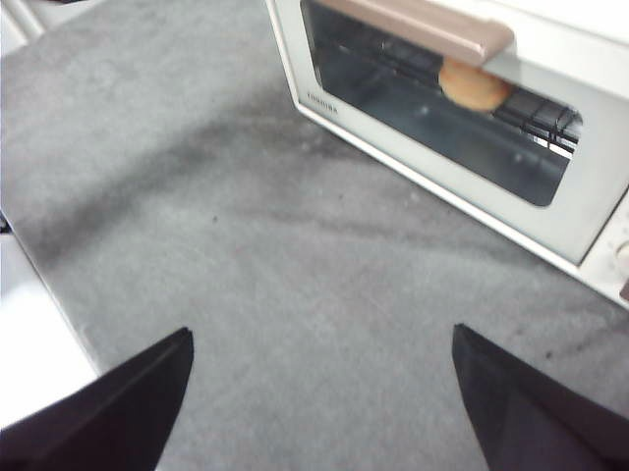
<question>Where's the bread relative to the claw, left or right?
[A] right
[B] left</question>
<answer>A</answer>
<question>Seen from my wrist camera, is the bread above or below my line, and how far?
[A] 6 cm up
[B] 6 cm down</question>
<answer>A</answer>
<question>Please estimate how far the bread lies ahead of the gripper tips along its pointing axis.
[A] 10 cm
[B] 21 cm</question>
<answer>B</answer>
